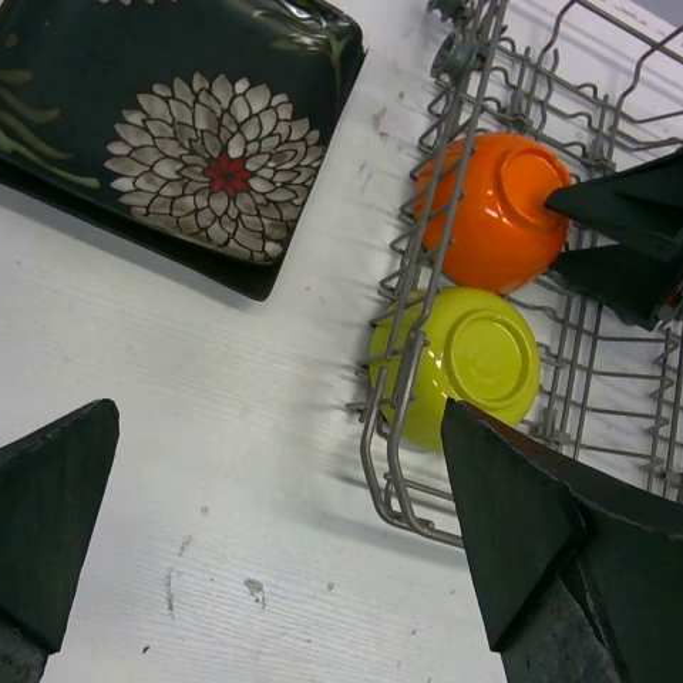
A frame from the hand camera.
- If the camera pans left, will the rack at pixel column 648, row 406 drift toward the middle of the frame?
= no
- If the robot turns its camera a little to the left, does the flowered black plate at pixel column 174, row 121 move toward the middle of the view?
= yes
